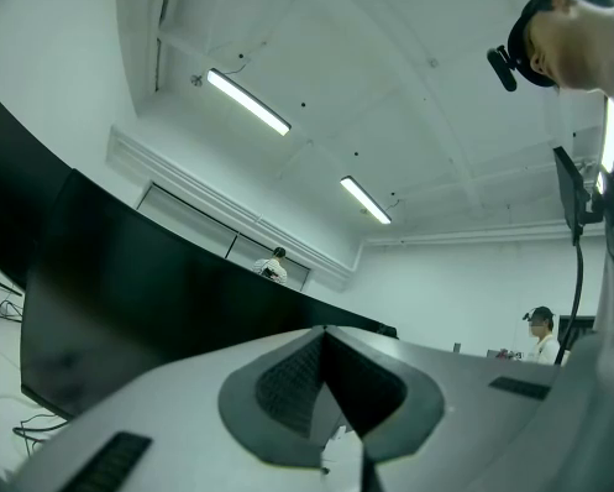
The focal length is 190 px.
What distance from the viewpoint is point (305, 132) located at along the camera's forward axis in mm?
2615

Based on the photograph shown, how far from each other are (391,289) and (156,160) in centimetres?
474.0

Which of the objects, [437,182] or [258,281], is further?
[437,182]

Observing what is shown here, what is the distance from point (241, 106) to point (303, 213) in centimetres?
225.1

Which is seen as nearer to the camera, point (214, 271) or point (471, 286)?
point (214, 271)

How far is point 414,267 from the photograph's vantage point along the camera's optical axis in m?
3.323

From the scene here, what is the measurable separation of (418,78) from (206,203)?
10.964ft

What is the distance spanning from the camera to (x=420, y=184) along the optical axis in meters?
2.718

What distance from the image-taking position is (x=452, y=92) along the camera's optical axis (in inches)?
50.03

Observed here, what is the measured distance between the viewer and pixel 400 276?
3.479 m

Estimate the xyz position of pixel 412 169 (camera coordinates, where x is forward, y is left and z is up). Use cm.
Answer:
(253.1, -164.8, 119.3)

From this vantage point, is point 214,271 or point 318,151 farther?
point 318,151

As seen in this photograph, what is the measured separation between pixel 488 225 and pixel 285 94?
382.4 centimetres

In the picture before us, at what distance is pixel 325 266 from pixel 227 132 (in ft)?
10.798

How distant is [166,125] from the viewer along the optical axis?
2.472m

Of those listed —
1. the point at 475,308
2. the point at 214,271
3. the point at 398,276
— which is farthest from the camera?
the point at 398,276

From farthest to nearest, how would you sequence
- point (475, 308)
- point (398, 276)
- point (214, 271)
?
point (398, 276) → point (475, 308) → point (214, 271)

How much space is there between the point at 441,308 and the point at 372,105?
3270 mm

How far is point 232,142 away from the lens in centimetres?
307.2

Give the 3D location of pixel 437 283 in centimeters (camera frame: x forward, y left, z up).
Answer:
(284.7, -231.0, -70.3)

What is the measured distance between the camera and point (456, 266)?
2.689m

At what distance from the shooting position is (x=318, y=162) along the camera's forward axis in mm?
3121

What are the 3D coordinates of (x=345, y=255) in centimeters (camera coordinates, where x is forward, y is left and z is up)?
(426.3, -88.7, -22.1)
